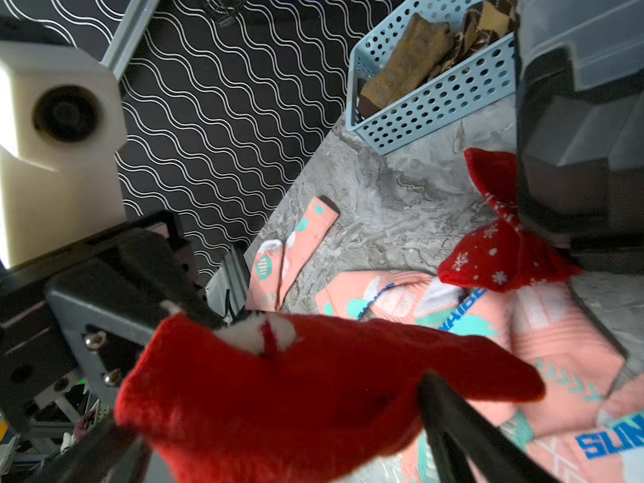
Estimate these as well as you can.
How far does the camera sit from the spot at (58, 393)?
Approximately 11.2 centimeters.
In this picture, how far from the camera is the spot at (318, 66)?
Approximately 61.8 centimeters.
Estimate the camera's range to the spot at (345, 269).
Approximately 44.2 centimeters.
